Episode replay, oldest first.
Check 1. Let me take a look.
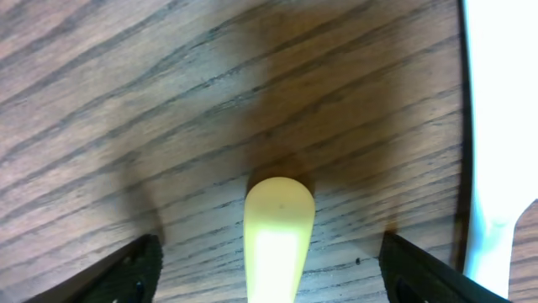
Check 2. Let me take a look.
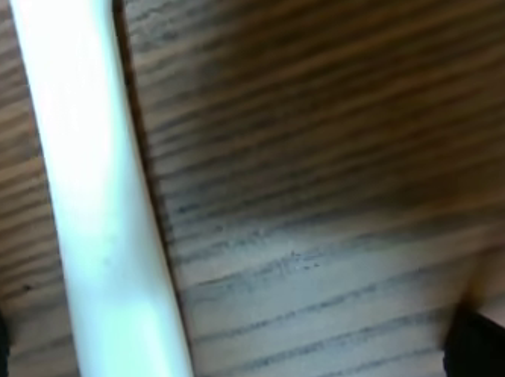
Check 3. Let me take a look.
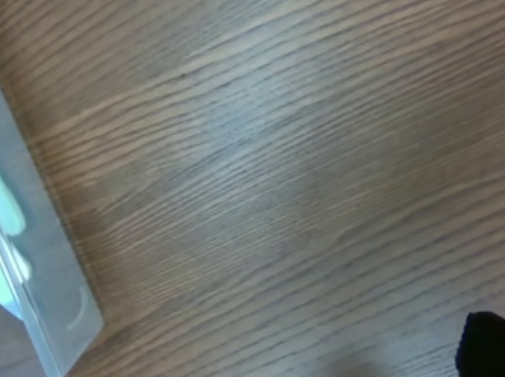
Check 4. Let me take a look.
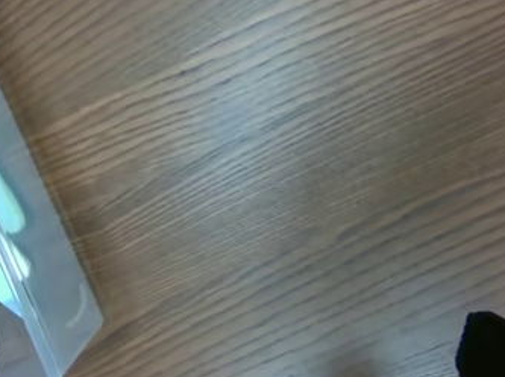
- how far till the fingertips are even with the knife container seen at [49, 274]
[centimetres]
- 23.7 centimetres
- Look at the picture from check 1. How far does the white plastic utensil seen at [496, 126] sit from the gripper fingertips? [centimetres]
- 7.9 centimetres
